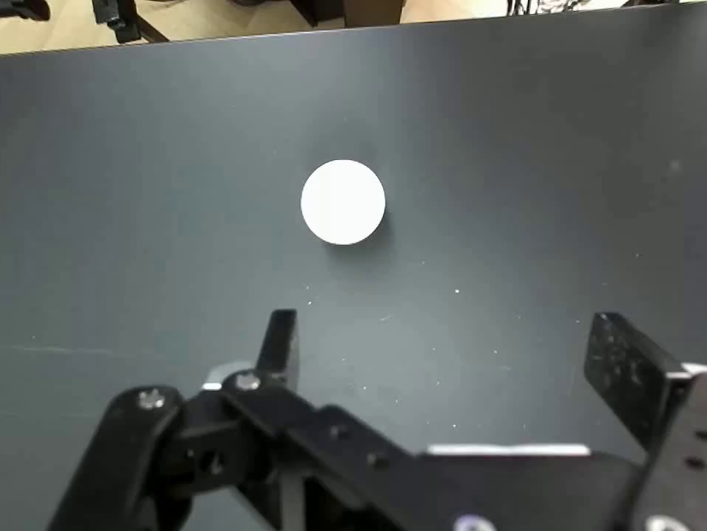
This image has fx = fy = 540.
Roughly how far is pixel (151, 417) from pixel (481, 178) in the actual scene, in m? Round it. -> About 0.37m.
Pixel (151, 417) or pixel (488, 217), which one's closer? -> Pixel (151, 417).
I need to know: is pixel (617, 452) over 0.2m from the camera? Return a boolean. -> True
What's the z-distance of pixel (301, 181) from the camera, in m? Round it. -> About 0.43m.
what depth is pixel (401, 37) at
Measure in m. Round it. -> About 0.42m.
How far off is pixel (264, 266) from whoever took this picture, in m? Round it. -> About 0.44m.
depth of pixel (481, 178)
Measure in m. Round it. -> About 0.43m.
